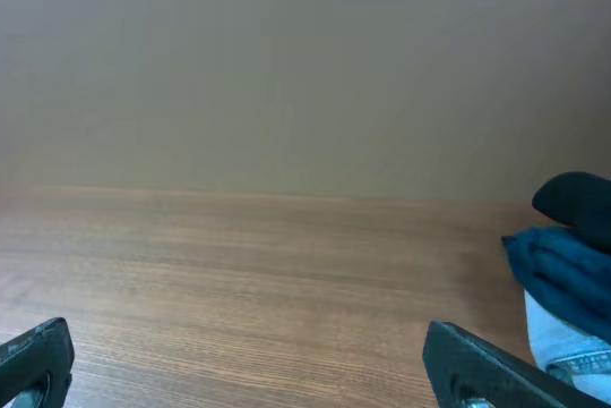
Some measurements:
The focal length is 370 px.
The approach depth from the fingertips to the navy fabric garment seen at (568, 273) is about 17 centimetres.
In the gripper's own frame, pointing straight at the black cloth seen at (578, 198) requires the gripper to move down.
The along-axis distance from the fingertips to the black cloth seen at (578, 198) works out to 23 centimetres.
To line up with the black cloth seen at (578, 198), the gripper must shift right.
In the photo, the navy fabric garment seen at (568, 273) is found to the right of the gripper.
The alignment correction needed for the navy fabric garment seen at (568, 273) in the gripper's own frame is 25 centimetres to the right and 10 centimetres down.
